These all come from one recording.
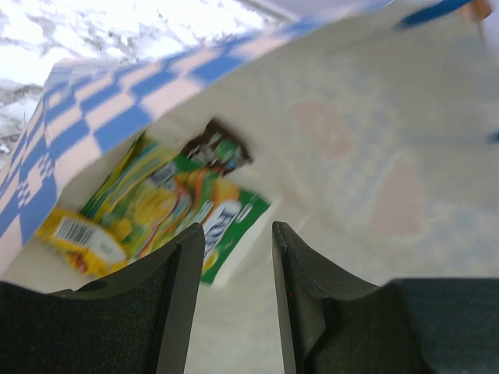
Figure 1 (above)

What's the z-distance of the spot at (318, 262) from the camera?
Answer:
9.2 cm or so.
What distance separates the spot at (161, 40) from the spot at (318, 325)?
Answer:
Roughly 47.9 cm.
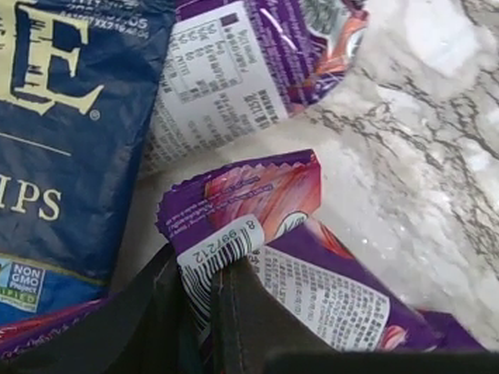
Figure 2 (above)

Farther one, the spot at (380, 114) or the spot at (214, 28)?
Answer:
Probably the spot at (380, 114).
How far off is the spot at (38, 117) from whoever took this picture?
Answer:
Estimated at 15.9 cm.
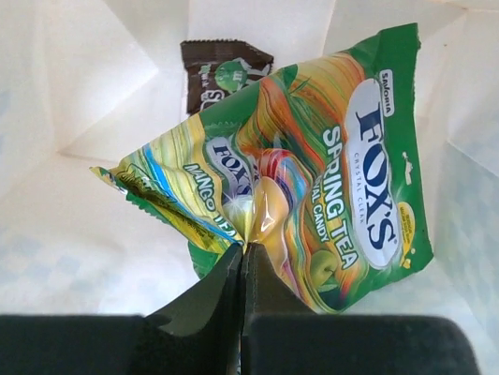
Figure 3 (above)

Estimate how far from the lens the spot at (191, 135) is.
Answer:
Roughly 14.9 cm from the viewpoint.
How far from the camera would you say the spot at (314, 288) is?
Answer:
It's about 17.1 cm away.
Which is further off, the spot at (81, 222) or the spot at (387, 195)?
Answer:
My answer is the spot at (81, 222).
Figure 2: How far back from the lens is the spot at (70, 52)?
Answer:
Estimated at 15.1 cm.
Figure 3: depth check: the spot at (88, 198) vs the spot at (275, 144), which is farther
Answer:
The spot at (88, 198) is the farther one.
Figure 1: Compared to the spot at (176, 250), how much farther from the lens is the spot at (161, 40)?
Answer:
Around 33.8 cm deeper.
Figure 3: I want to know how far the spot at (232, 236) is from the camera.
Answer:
That's 14.3 cm.
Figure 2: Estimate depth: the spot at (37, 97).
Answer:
The spot at (37, 97) sits about 15.7 cm away.
